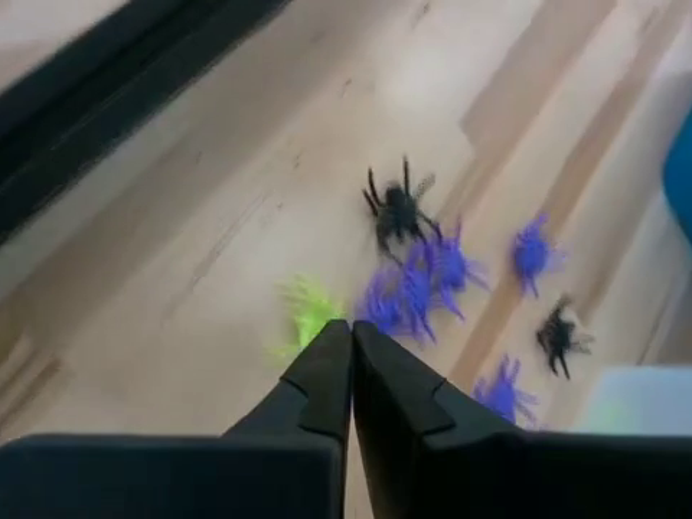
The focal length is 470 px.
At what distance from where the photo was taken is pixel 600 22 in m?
0.230

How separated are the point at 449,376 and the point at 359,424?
3.39 inches

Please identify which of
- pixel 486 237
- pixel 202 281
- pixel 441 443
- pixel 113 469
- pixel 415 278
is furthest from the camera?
pixel 486 237

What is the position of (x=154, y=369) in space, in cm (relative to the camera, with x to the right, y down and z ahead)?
(-4.8, 2.8, 11.4)

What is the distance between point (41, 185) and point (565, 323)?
0.656 feet

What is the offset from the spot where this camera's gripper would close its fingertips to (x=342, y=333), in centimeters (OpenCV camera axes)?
(-0.3, -0.5, -1.4)

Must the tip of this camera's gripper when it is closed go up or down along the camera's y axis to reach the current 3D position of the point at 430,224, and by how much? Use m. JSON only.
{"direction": "up", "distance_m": 0.032}

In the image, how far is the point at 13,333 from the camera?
97 mm

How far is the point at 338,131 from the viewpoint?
5.75 inches

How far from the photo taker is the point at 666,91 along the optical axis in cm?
26.3

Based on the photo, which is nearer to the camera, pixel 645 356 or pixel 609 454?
pixel 609 454

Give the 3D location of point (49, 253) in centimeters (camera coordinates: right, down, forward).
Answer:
(-6.8, -0.1, 10.1)

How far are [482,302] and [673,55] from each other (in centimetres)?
20.2

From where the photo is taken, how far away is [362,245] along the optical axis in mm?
150

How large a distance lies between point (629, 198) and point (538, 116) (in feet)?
0.250

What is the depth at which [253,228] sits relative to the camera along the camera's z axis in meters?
0.130

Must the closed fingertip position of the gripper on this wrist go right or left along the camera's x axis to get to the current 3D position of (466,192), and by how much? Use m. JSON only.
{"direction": "right", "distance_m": 0.042}

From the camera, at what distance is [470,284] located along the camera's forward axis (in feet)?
0.580

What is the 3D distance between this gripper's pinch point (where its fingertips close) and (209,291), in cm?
4.2

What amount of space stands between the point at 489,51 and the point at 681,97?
0.156m

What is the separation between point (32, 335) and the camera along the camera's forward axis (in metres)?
0.099

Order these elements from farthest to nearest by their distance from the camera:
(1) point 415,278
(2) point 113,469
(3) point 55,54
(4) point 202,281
(1) point 415,278 > (4) point 202,281 > (3) point 55,54 > (2) point 113,469

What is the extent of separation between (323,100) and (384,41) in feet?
0.111

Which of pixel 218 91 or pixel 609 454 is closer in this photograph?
pixel 609 454

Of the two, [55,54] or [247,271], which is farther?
[247,271]

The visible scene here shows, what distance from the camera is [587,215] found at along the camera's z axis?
219mm

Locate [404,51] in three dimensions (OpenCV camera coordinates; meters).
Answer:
(0.020, -0.072, 0.162)
